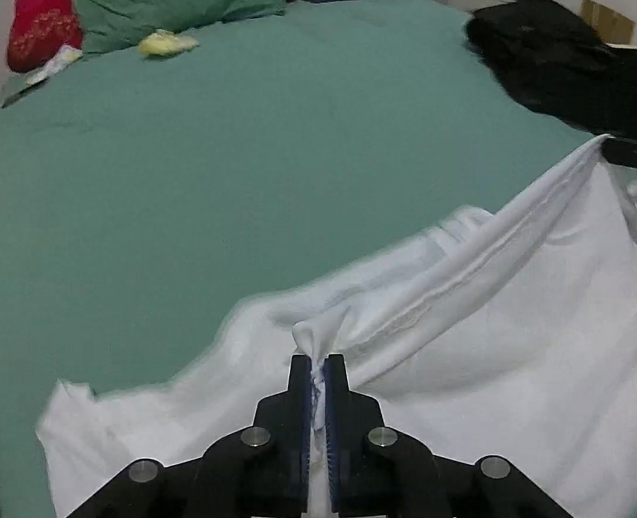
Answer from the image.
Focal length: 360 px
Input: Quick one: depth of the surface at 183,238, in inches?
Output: 10.6 inches
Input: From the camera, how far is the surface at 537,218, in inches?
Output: 8.2 inches
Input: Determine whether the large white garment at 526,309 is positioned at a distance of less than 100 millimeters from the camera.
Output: No
